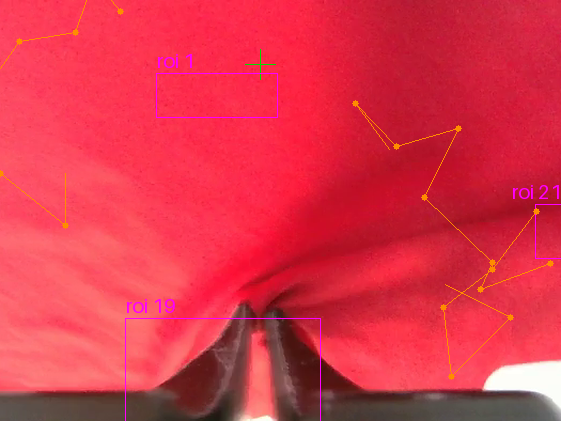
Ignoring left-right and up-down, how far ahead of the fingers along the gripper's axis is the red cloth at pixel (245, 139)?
2.6 cm
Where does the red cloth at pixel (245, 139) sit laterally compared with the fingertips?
0.4 cm left
